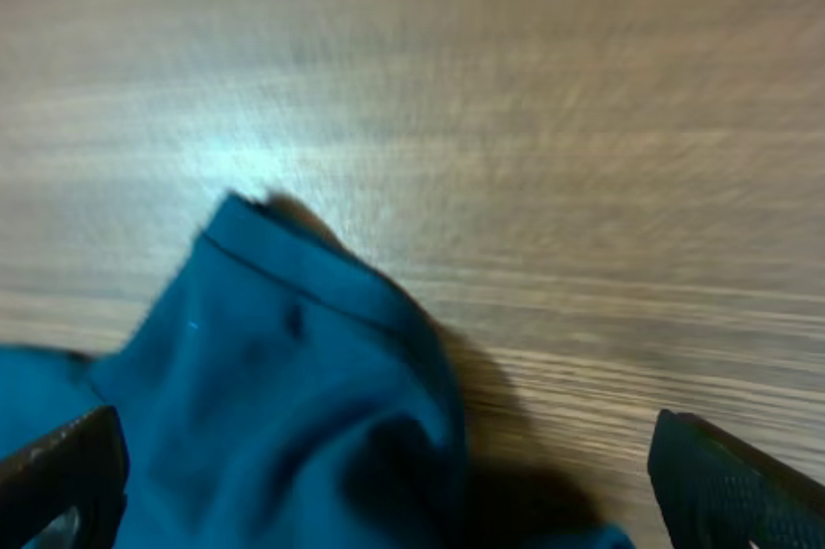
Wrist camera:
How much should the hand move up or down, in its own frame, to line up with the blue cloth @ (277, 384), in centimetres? 6.7cm down.
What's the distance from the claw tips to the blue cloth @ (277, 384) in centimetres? 12.2cm.
